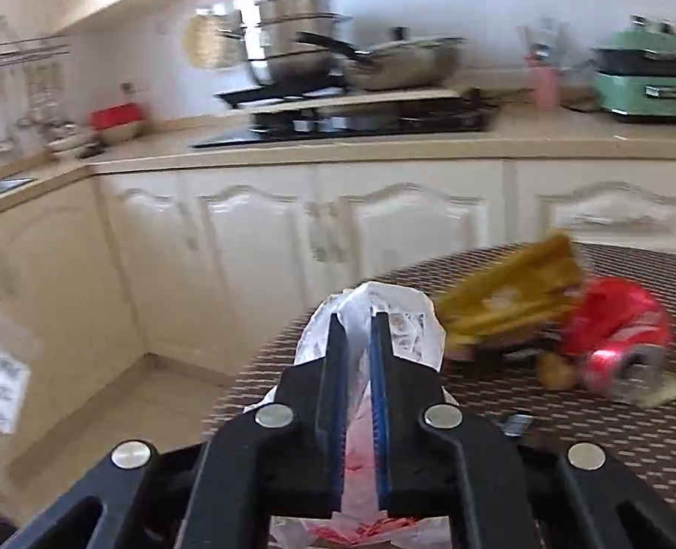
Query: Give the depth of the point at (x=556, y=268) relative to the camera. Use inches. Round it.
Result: 12 inches
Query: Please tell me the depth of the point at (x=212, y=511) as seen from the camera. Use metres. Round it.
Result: 0.06 metres
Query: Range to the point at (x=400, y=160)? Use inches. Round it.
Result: 34 inches
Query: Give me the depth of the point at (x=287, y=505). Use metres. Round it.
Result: 0.07 metres
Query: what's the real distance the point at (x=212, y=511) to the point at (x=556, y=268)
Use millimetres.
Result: 306 millimetres
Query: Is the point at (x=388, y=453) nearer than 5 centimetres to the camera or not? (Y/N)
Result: N
